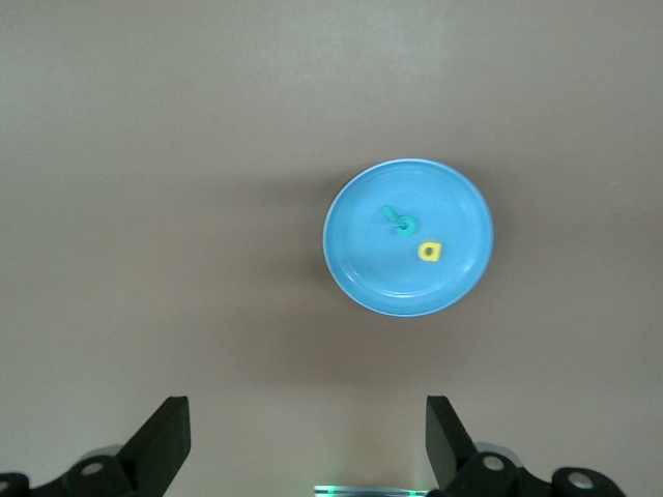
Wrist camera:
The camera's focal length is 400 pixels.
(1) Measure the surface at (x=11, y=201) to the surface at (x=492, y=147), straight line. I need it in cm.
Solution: approximately 60.2 cm
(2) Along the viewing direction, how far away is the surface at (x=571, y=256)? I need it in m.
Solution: approximately 0.489 m
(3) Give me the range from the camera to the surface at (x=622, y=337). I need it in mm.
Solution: approximately 521 mm
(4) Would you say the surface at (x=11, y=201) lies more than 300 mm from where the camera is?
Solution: yes
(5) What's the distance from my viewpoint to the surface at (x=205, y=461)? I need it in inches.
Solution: approximately 25.6 in
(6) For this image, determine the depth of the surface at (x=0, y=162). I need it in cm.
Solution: approximately 49.8 cm
